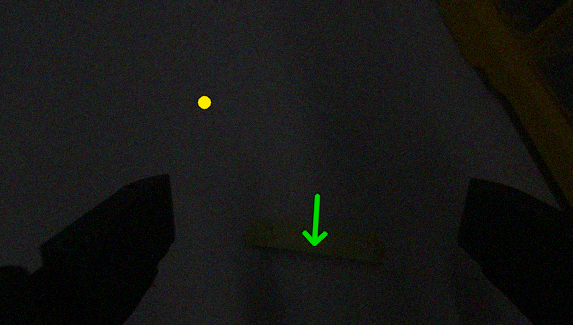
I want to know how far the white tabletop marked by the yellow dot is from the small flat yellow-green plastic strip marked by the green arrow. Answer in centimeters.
10.1
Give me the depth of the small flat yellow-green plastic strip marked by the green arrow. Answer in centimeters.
14.0
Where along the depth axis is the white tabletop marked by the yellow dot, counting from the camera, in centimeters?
17.2
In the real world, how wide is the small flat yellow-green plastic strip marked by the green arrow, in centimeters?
1.4
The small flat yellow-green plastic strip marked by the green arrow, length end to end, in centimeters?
6.8
